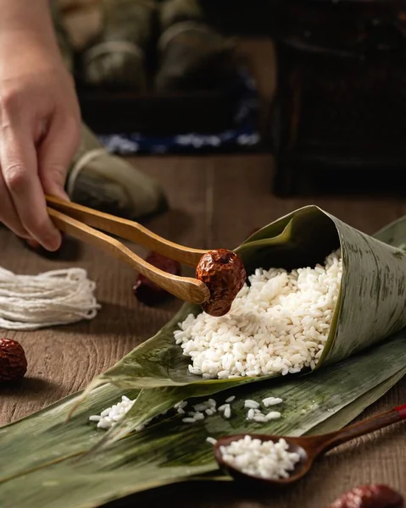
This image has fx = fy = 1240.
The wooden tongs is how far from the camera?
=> 63.7 centimetres
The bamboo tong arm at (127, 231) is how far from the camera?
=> 63.9 centimetres
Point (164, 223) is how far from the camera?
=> 81.1 centimetres
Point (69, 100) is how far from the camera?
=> 70.6 centimetres
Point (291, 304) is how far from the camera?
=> 60.4 centimetres
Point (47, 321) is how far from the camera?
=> 66.6 centimetres
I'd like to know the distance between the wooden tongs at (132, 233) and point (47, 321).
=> 7.3 centimetres
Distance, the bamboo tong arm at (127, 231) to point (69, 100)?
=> 10.8 centimetres
